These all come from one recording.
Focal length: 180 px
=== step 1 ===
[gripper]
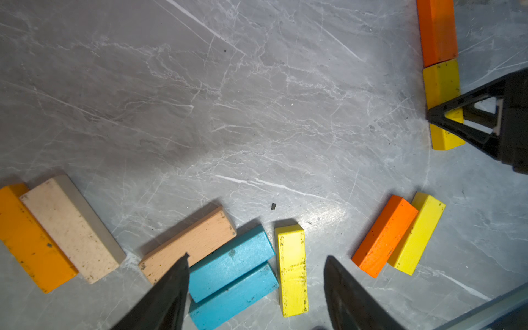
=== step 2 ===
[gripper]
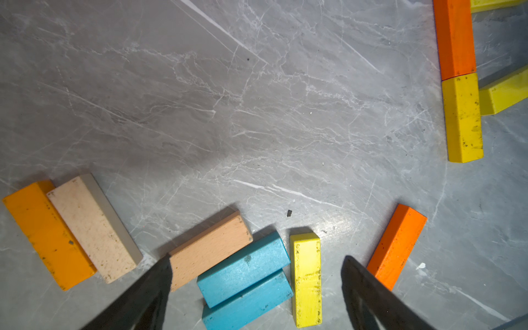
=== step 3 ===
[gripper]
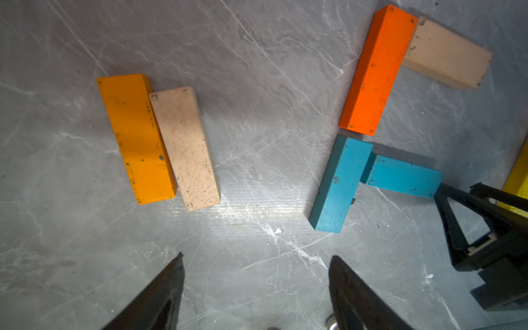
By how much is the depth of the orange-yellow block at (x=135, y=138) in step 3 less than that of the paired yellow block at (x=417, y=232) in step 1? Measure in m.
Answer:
0.085 metres
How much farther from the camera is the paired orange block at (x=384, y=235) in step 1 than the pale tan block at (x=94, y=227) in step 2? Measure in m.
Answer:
0.052 metres
